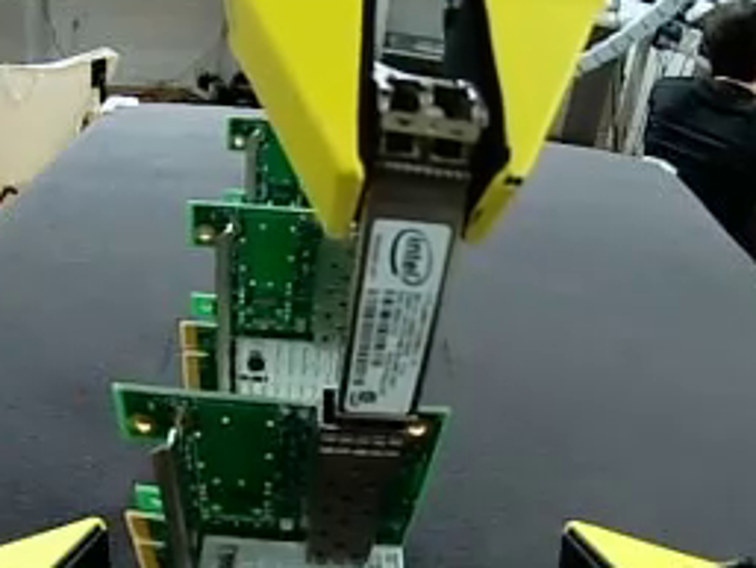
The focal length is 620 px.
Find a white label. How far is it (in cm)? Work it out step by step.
Pixel: (404, 275)
Edge pixels: (358, 312), (433, 325)
Size in the image = sqrt((433 - 358)**2 + (325 - 312)**2) = 76 px
Real size ~ 1.2 cm
Depth = focal length * real size / size in the image = 620 * 1.2 / 76 = 9.8 cm
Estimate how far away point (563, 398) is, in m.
0.341
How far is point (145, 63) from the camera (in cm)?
291.2
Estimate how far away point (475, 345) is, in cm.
37.5
